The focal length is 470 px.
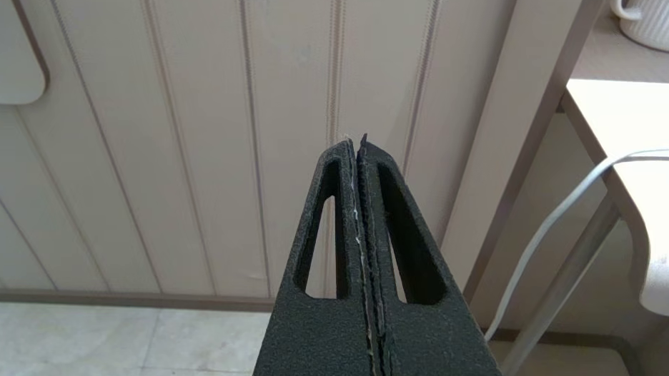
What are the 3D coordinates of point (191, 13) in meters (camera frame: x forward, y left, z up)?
(0.547, 0.174, 0.213)

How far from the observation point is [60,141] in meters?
0.67

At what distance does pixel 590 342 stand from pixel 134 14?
1.09 meters

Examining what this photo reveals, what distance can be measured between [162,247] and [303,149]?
348 mm

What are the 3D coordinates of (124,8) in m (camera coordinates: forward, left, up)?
(0.538, 0.255, 0.218)

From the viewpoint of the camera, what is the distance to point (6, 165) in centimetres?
69.1

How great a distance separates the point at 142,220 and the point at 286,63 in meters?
0.40

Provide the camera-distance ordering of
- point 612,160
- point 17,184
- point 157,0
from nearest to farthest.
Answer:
1. point 612,160
2. point 157,0
3. point 17,184

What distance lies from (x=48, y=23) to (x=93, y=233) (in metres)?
0.39

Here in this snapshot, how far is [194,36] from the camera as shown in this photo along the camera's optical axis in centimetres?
56.6

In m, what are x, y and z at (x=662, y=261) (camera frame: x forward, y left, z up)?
(0.305, -0.211, -0.047)

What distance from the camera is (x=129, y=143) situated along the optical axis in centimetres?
67.3

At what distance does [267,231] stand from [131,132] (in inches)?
11.30

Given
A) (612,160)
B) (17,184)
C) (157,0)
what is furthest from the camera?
(17,184)

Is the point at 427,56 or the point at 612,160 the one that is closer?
the point at 612,160

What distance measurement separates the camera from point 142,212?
77.5cm

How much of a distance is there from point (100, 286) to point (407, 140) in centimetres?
67.8

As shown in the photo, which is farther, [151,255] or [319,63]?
[151,255]

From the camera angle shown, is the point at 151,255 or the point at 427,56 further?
the point at 151,255

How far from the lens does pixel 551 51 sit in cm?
41.7

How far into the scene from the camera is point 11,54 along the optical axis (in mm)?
556

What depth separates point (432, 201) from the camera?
2.543 feet

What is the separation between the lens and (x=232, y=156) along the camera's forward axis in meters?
0.70
